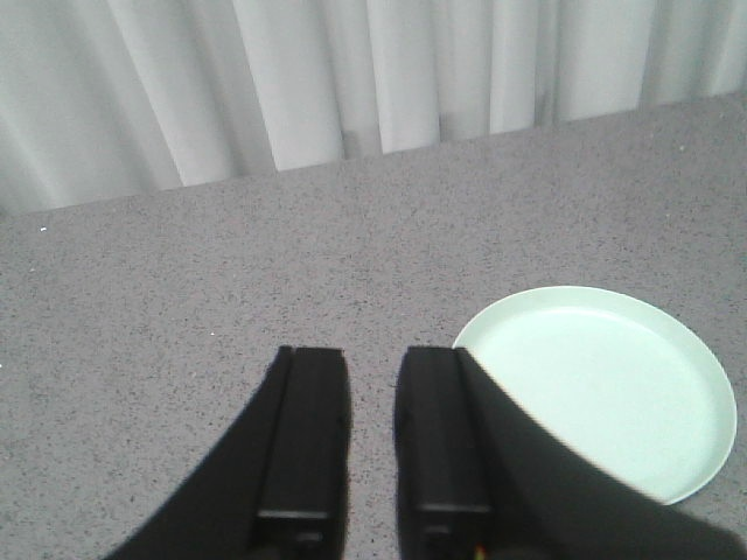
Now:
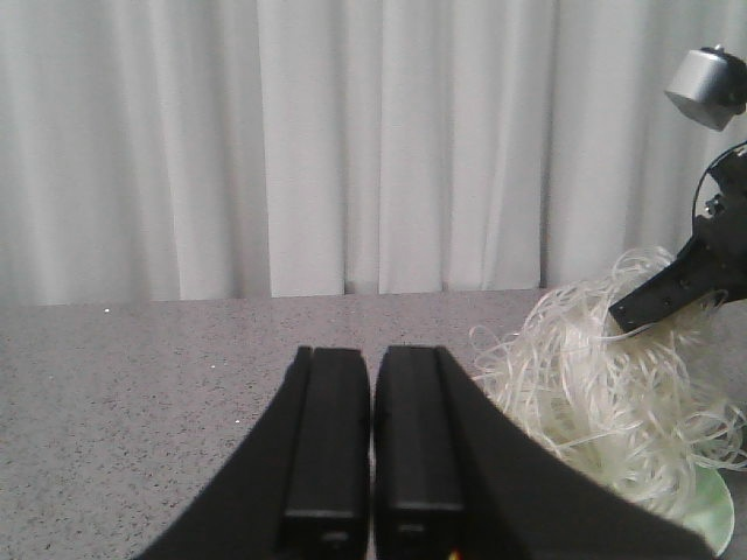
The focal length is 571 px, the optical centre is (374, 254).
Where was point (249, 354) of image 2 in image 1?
[265, 254]
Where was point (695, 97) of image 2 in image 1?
out of view
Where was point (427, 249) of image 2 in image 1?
[431, 100]
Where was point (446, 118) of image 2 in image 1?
out of view
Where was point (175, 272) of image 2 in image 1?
[170, 155]
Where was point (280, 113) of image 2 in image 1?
out of view
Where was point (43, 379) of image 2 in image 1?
[77, 309]
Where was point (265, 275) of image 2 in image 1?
[263, 147]
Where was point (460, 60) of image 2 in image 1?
out of view
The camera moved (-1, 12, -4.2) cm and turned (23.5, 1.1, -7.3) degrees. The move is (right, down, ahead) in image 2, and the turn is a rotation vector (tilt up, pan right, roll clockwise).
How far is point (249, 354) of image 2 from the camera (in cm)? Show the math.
Match in image 1: (265, 254)
Lens distortion: small
Without the rotation = (265, 254) rotated by (-23.5, -1.1, 7.3) degrees = (229, 485)
Shift in y = 485 - 354 = 131 px
Pixels from centre = 485 - 254 = 231 px
Depth = (focal length * move down - pixels from centre * move ahead) / shift = (571 * 12 - 231 * (-4.2)) / 131 = (6852 - (-970.2)) / 131 = 7822.2 / 131 = 59.7 cm
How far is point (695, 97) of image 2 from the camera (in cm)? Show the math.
Match in image 1: out of view, so can't triangulate
Estimated depth ~ 28.0 cm
